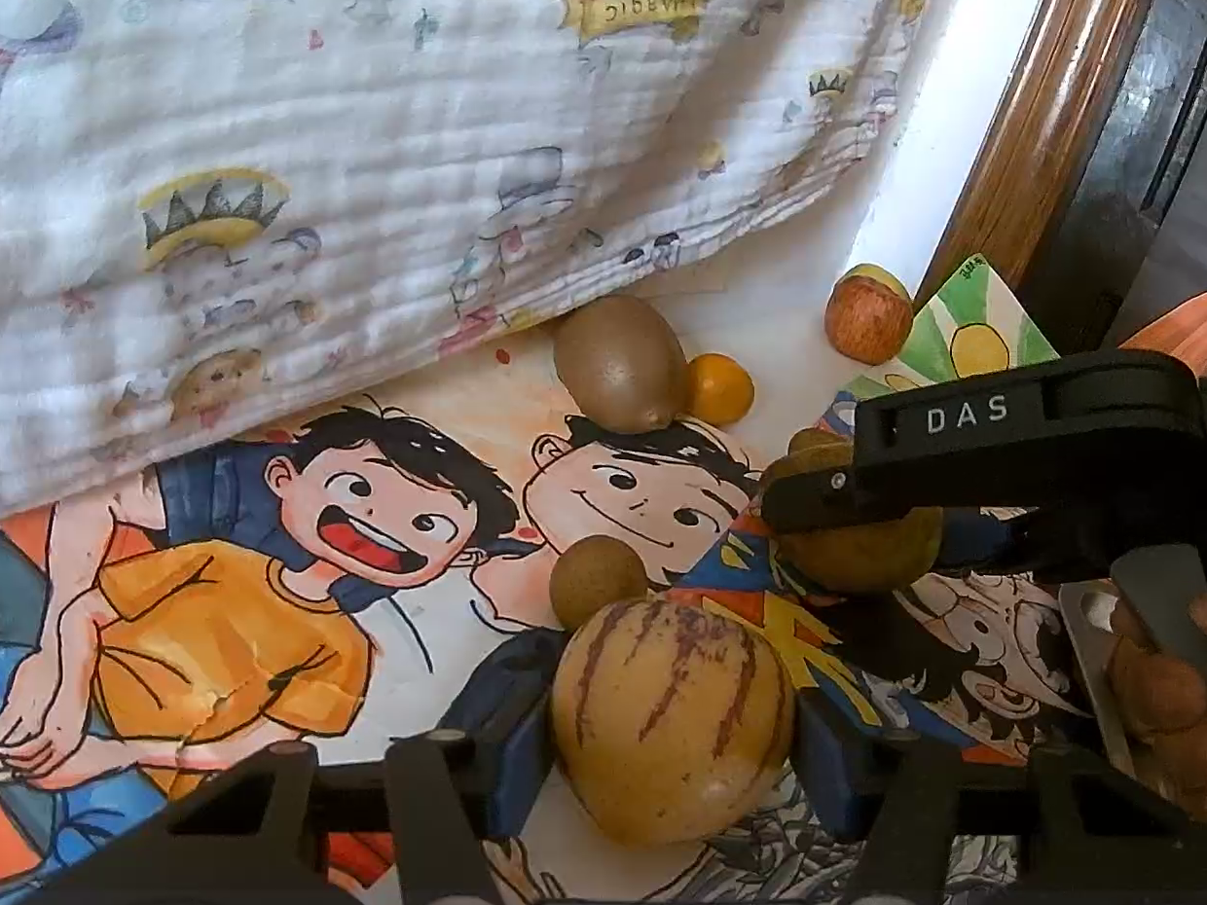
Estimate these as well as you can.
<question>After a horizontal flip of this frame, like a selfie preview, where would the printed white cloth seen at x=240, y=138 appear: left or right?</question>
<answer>Right.</answer>
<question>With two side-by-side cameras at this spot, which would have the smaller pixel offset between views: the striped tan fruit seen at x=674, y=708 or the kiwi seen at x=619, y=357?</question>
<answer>The kiwi.</answer>
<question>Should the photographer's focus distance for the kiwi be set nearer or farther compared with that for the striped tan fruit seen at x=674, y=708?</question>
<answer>Farther.</answer>
